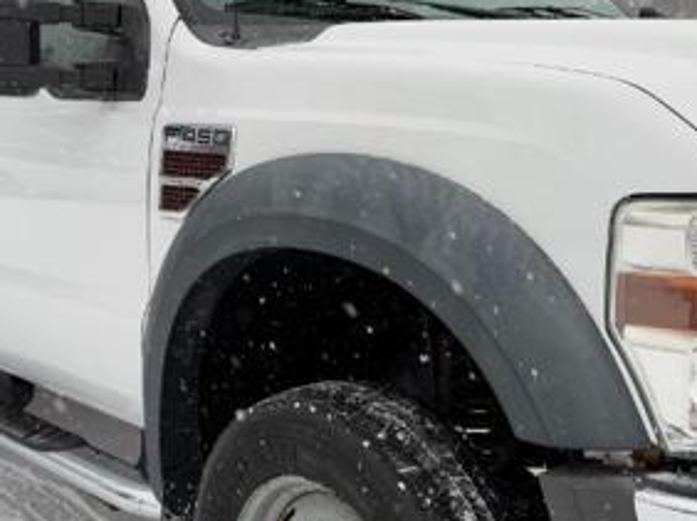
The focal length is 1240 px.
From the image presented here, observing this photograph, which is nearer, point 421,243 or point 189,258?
point 421,243

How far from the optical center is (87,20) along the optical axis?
2816 mm

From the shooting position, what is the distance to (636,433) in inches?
71.1

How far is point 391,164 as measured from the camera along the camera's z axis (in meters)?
2.14

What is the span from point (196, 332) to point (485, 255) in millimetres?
917

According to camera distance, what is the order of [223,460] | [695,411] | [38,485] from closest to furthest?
[695,411] < [223,460] < [38,485]

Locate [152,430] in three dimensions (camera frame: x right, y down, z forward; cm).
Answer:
(-44, 38, 276)

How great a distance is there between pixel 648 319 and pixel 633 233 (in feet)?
0.42

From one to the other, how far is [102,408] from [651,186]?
1.89 metres

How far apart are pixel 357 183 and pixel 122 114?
982 millimetres

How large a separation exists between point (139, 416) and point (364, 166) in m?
1.18

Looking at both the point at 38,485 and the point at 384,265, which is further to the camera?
the point at 38,485

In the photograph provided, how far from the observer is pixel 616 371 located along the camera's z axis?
1821 mm

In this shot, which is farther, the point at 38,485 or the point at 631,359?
the point at 38,485

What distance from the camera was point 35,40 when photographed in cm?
285

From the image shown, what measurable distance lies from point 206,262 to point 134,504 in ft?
2.62

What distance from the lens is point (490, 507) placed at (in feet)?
6.64

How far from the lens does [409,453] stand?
208 cm

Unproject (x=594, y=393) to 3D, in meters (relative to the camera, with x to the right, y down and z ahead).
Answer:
(0.36, 0.19, 1.82)

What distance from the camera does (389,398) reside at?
2218 millimetres

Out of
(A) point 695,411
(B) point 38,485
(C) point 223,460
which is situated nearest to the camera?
(A) point 695,411

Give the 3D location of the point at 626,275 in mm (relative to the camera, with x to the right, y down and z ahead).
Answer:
(405, 21, 1823)

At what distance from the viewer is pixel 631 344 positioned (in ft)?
5.98
